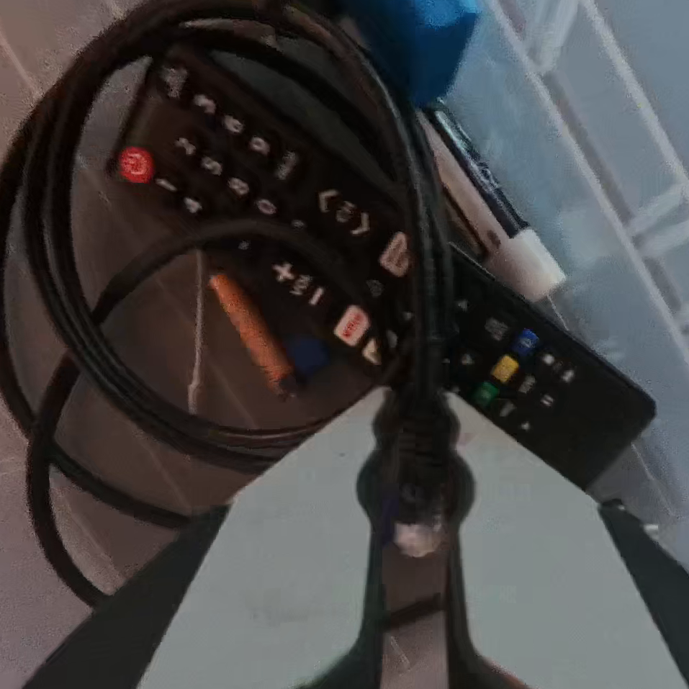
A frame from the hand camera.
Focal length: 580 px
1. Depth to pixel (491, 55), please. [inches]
Roughly 6.1 inches
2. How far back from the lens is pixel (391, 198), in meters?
Roughly 0.162 meters
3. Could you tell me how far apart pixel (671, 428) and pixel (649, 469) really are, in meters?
Roughly 0.025 meters
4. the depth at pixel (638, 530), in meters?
Roughly 0.082 meters
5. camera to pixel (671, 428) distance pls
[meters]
Roughly 0.153 meters
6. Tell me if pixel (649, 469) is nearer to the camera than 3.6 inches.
No
